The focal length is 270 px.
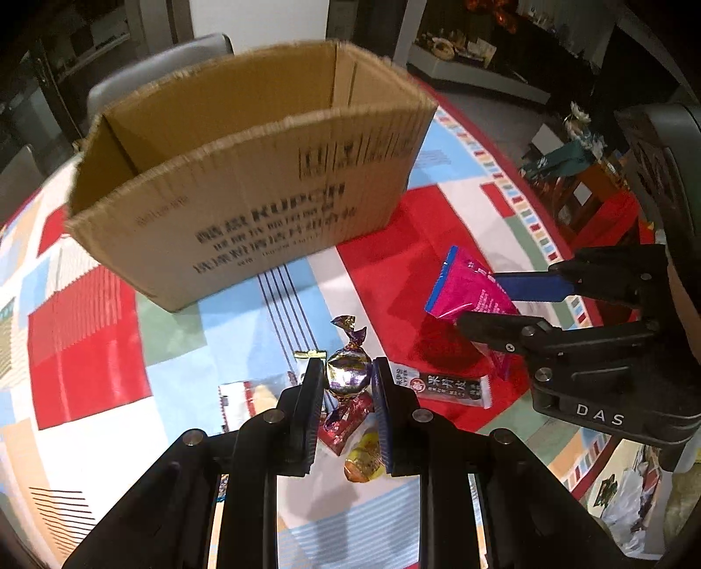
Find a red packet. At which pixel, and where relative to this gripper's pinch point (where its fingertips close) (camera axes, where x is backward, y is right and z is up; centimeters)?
[344,426], offset (-5.7, -0.2, -6.2)

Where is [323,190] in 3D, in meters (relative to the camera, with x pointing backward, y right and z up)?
(-0.166, -0.016, 0.070)

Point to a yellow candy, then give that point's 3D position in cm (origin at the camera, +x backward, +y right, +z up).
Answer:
[361, 453], at (-18.3, 1.1, -12.0)

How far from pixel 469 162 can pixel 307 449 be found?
41.5 centimetres

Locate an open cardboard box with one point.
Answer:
(245, 175)

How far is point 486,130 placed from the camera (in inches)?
63.98

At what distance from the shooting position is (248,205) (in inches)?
5.73

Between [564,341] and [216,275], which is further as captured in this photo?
[216,275]

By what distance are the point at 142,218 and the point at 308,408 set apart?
125 millimetres

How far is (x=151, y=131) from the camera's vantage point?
0.162 metres

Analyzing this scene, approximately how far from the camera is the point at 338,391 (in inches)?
4.46

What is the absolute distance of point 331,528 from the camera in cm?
16.9

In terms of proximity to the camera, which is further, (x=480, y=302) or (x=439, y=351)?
(x=439, y=351)

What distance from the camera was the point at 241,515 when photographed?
0.039 meters

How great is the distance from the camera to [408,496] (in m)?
0.186

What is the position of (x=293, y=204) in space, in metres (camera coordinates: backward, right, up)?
(-0.166, -0.035, 0.061)

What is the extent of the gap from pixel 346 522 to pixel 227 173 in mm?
269

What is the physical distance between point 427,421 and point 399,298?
0.595ft

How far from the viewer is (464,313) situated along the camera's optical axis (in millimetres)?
138

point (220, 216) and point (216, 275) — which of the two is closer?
point (220, 216)
